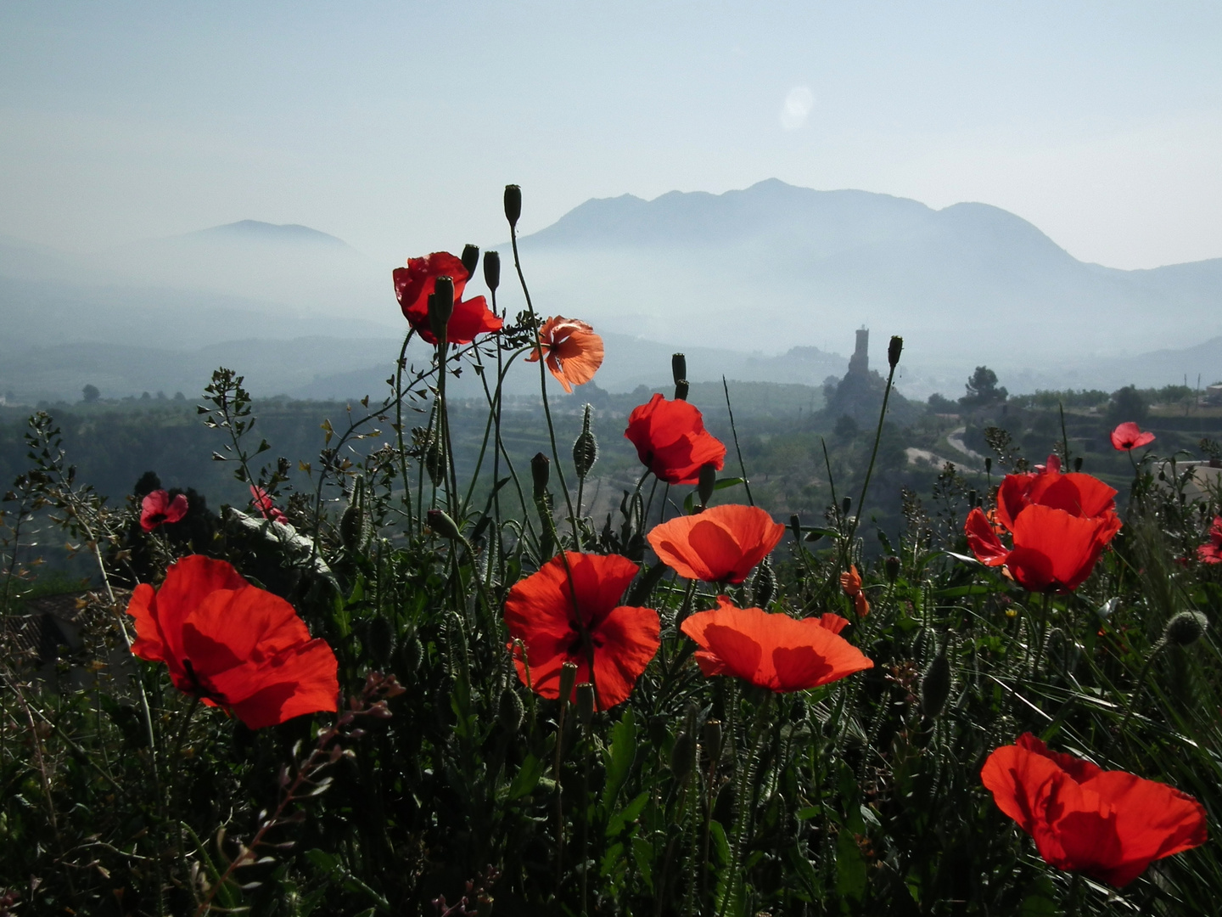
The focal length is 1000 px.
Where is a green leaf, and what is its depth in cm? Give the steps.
Location: (619, 758)
Endpoints: (608, 811), (630, 711)
Apparent span = sqrt((630 - 608)^2 + (811 - 711)^2) = 102 px
Actual span ≈ 3.7 cm
Distance = focal length * actual span / apparent span = 1000 * 3.7 / 102 = 36.3 cm
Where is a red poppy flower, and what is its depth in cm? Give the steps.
Location: (1090, 811)
Endpoints: (980, 772), (1197, 845)
Apparent span = sqrt((1197 - 980)^2 + (845 - 772)^2) = 229 px
Actual span ≈ 6.8 cm
Distance = focal length * actual span / apparent span = 1000 * 6.8 / 229 = 29.7 cm
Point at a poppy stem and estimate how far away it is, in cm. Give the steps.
Location: (543, 382)
Endpoints: (510, 224), (575, 547)
Apparent span = sqrt((575 - 510)^2 + (547 - 224)^2) = 329 px
Actual span ≈ 14.4 cm
Distance = focal length * actual span / apparent span = 1000 * 14.4 / 329 = 43.8 cm
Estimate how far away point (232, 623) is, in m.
0.296
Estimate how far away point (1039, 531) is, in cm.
41.1
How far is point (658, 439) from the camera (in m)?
0.487
